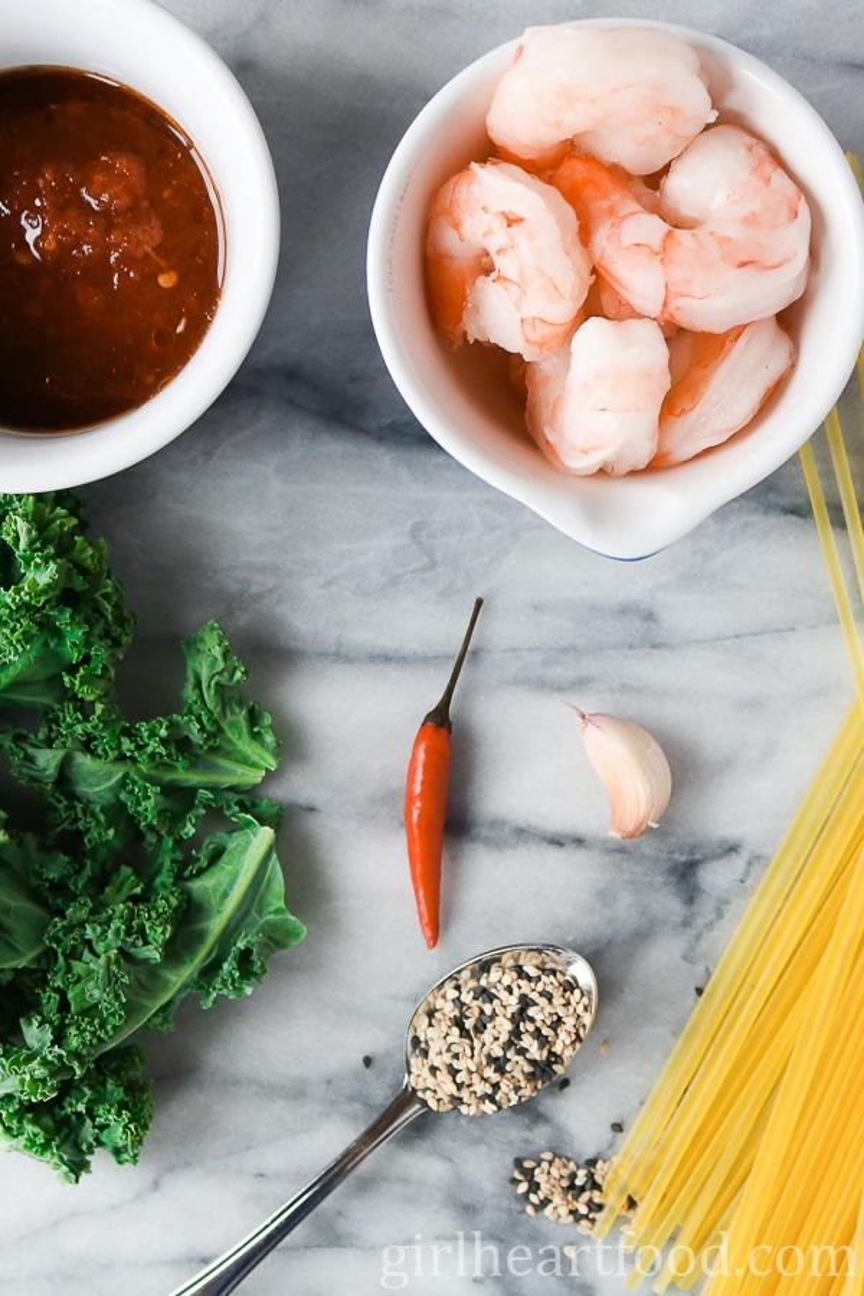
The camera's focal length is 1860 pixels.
gripper aperture needed for the red chili pepper at (431, 798)? Answer: 0.008 metres
What's the biggest dimension of the red chili pepper at (431, 798)? Answer: 0.072 metres
Jaw opening for the cooked shrimp at (703, 238)? Answer: 0.035 metres
what is distance of the cooked shrimp at (703, 238) to the camera Answer: 0.326 metres
Find the true width of the garlic clove at (628, 771). Answer: 0.014 metres
Work out how far the garlic clove at (628, 771) is from the cooked shrimp at (703, 238). Answer: 0.110 metres
